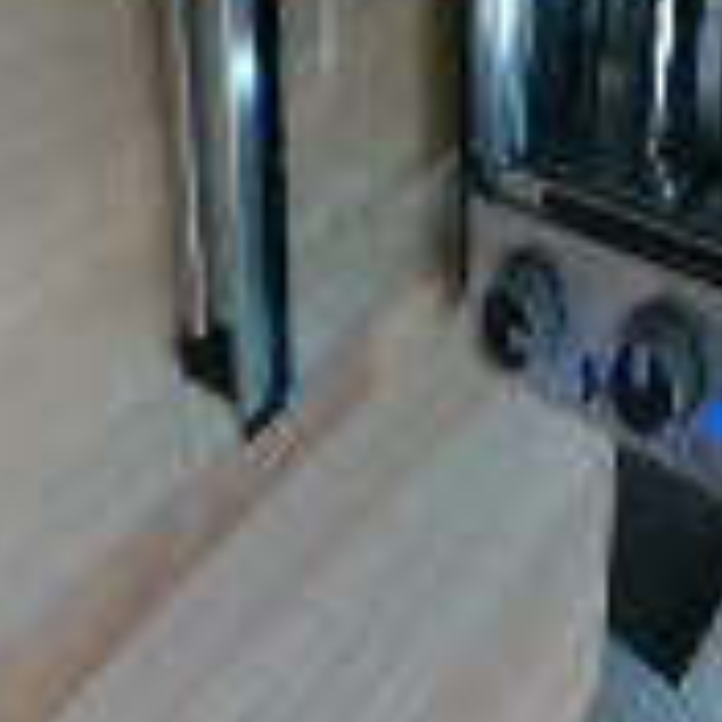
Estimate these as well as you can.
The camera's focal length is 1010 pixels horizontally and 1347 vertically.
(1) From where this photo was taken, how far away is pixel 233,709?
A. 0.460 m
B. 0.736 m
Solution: A. 0.460 m
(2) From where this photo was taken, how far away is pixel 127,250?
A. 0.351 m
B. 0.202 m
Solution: A. 0.351 m
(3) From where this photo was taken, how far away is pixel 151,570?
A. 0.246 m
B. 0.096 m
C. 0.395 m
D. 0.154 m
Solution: C. 0.395 m
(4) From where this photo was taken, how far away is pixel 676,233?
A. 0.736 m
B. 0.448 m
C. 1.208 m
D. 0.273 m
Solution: B. 0.448 m
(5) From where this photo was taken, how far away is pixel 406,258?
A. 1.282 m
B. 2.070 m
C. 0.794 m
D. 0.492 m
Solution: D. 0.492 m
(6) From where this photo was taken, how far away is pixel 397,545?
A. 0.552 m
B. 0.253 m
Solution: A. 0.552 m
